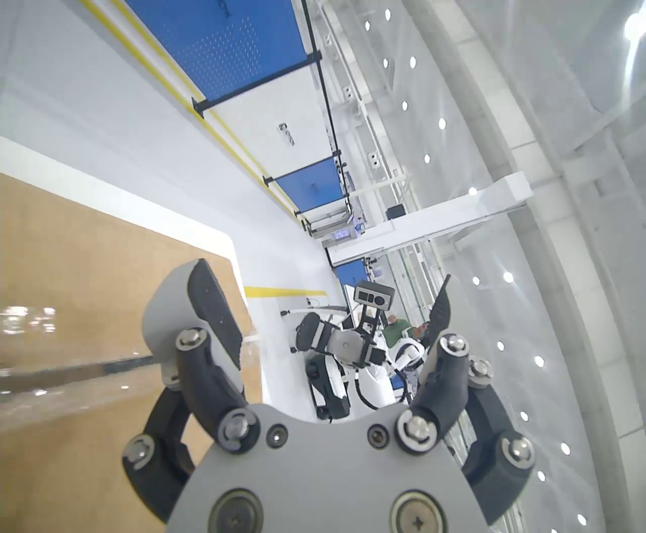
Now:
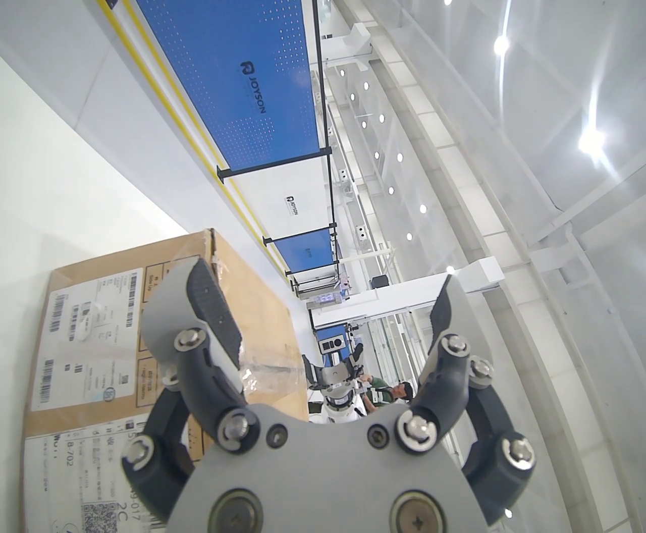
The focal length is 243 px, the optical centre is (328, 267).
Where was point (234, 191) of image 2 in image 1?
[219, 125]
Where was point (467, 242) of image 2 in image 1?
[492, 158]
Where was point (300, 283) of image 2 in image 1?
[311, 222]
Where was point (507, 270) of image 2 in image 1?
[537, 185]
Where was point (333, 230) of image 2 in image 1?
[338, 159]
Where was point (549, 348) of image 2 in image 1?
[576, 267]
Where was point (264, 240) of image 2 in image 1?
[265, 180]
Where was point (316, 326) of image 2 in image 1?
[334, 263]
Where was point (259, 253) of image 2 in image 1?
[262, 195]
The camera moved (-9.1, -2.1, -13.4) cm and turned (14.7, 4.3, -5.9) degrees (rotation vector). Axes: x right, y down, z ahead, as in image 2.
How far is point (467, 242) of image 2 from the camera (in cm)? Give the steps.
Same point in image 1: (492, 158)
Lens distortion: small
Without the rotation = (492, 158) rotated by (-14.7, -4.3, 5.9) degrees = (463, 244)
Disparity in x = 463 - 467 = -4 px, too small to triangulate
Depth ~ 615.6 cm
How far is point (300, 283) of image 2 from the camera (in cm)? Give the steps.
Same point in image 1: (311, 222)
Lens distortion: small
Without the rotation = (311, 222) rotated by (-14.7, -4.3, 5.9) degrees = (294, 282)
Disparity in x = 294 - 300 = -6 px, too small to triangulate
Depth ~ 563.0 cm
